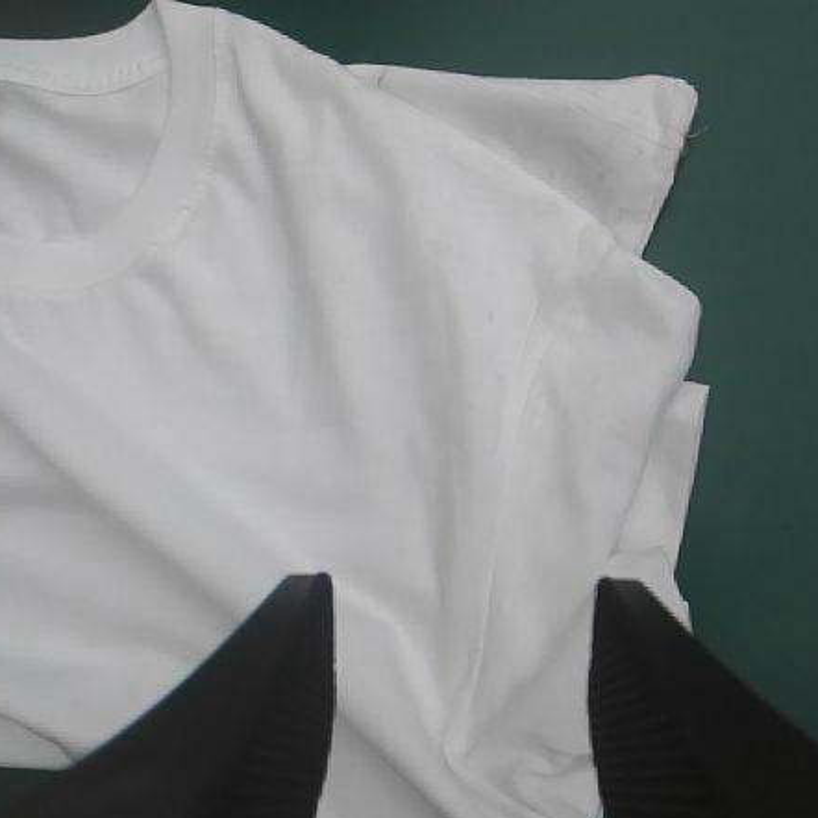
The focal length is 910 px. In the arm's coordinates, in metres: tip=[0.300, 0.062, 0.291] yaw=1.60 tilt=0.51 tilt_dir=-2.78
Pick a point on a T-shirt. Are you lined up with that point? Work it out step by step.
T-shirt: at (232, 369)
Spot straight below the gripper: (554, 559)
Gap right in the picture ≈ -0.122 m
Gap up in the picture ≈ 0.068 m
Picture right, in the arm's axes = (cos(yaw), sin(yaw)) = (cos(1.60), sin(1.60)) = (-0.029, 1.000)
Picture up, in the arm's axes = (-sin(yaw), cos(yaw)) = (-1.000, -0.029)
Move = gap right · picture right + gap up · picture up = -0.122 · (-0.029, 1.000) + 0.068 · (-1.000, -0.029) = (-0.064, -0.124) m
New position = tip + move = (0.300, 0.062) + (-0.064, -0.124) = (0.236, -0.062) m
Length of the move = √((-0.064)² + (-0.124)²) = 0.140 m
Lined up (within 0.02 m)? 0.140 ≥ 0.02, so no
